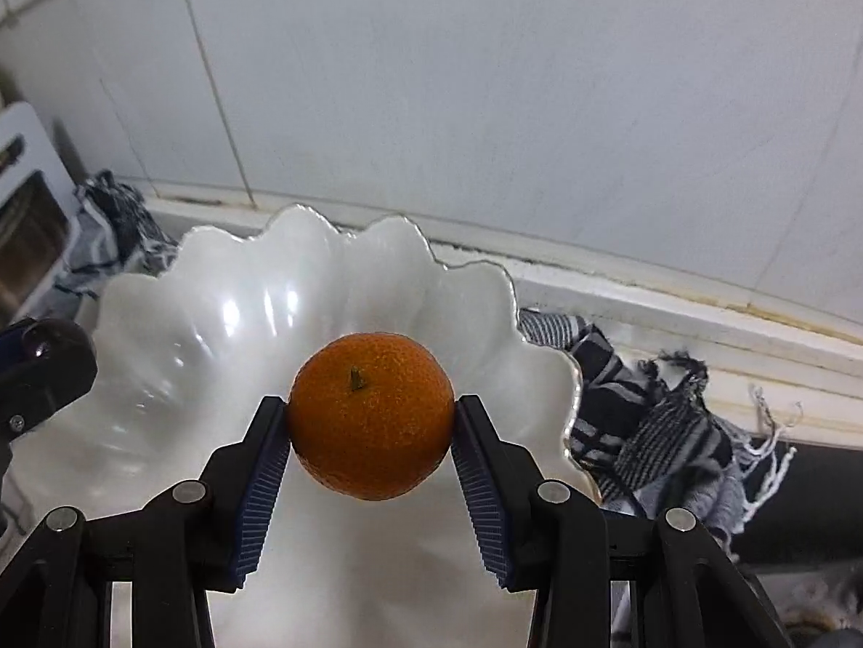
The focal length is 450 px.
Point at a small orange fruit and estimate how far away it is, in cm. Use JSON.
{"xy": [369, 410], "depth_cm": 10.3}
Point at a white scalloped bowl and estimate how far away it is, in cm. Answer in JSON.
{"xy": [369, 614], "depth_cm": 16.8}
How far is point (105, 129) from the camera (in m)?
0.30
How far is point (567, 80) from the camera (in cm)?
16.7
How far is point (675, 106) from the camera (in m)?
0.15
